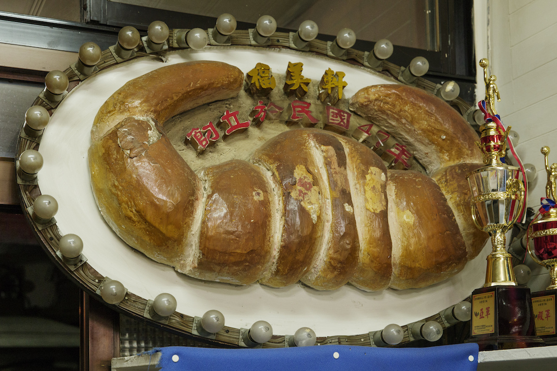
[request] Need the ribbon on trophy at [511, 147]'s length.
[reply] Roughly 0.24 meters at its longest.
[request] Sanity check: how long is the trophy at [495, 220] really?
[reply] around 0.51 meters
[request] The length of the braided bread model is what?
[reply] It's about 0.67 meters long.
